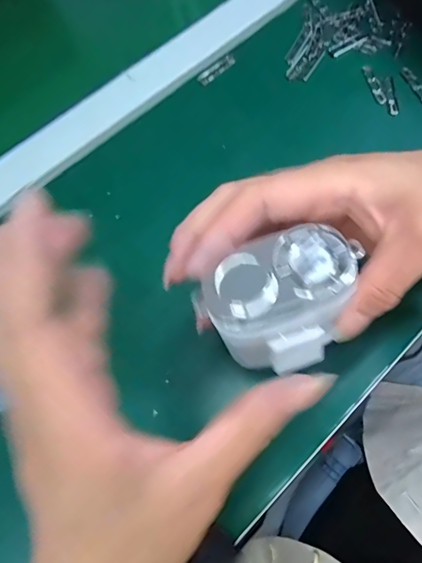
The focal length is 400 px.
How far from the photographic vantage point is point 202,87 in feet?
1.216

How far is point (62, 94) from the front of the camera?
2.307 ft

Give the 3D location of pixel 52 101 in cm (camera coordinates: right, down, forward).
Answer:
(-25.0, -29.5, 70.2)

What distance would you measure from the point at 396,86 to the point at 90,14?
527 mm

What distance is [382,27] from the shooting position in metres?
0.365

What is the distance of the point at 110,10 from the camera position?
0.659 meters

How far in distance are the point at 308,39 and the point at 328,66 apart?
32 mm

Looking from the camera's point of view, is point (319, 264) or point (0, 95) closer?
point (319, 264)

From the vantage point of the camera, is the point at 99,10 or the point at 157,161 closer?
the point at 157,161

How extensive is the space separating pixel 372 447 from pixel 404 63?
0.341m

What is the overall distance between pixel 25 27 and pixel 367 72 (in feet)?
1.782

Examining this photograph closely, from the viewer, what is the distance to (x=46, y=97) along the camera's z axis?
69.8cm

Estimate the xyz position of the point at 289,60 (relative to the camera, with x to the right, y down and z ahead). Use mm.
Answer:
(76, -206, 365)

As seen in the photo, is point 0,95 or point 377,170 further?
point 0,95

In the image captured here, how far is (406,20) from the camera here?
1.181 ft

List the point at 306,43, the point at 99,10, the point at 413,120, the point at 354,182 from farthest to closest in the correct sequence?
the point at 99,10 > the point at 306,43 > the point at 413,120 > the point at 354,182

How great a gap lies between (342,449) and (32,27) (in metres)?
0.725

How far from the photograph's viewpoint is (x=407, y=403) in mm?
385

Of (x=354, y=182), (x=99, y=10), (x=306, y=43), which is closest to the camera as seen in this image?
(x=354, y=182)

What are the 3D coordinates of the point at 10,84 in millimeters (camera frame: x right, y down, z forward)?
(-300, -305, 674)

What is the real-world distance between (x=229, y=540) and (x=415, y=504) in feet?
0.322

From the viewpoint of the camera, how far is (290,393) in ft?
0.449

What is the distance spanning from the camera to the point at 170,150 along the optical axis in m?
0.358
